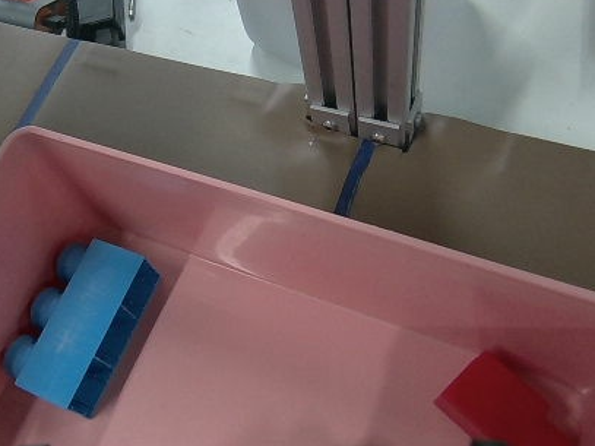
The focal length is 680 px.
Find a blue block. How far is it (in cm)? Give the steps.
Position in the image: (88, 319)
Opposite edges: (42, 398), (116, 247)
Size in pixels = sqrt((116 - 42)**2 + (398 - 247)**2) = 168 px
True size ~ 9.3 cm
Distance from the camera = focal length * true size / size in pixels = 680 * 9.3 / 168 = 37.6 cm
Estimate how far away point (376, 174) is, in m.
0.418
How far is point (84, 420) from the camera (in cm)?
39.3
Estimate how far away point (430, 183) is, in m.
0.407
